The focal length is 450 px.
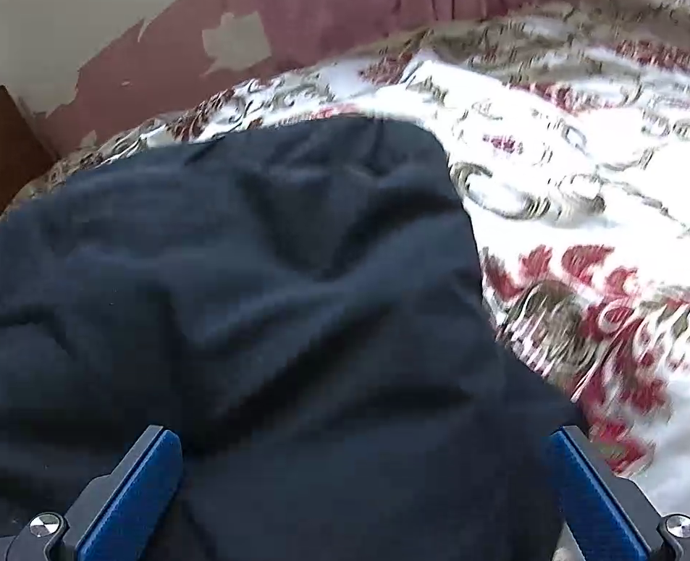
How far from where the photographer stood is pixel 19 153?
4.192 ft

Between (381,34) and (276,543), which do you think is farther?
(381,34)

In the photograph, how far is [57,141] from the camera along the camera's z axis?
1.416m

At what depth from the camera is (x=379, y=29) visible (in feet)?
2.919

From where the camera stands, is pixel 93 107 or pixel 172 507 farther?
pixel 93 107

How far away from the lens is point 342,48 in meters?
0.944

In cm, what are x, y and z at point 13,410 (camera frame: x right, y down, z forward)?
(-10.2, 3.8, 10.5)

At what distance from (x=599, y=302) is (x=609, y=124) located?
310mm

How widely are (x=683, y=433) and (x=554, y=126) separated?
308 millimetres

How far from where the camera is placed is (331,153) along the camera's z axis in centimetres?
18.4

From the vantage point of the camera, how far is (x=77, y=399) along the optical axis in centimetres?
11.2

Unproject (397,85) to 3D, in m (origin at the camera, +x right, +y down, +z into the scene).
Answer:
(0.060, -0.226, 0.481)

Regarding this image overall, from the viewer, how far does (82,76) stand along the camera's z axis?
1.211 metres

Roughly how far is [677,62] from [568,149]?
39.9cm

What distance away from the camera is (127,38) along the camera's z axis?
3.586 ft

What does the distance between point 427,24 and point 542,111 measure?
1.971 feet

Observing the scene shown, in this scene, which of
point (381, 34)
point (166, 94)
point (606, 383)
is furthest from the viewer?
point (166, 94)

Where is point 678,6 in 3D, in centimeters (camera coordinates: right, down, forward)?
(53.3, -45.9, 46.6)

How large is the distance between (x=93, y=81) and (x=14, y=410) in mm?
1517

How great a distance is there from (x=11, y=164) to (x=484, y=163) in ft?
5.374

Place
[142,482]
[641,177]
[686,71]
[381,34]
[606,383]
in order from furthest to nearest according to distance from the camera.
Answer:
[381,34], [686,71], [641,177], [606,383], [142,482]

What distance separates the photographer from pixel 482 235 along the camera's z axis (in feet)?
0.874
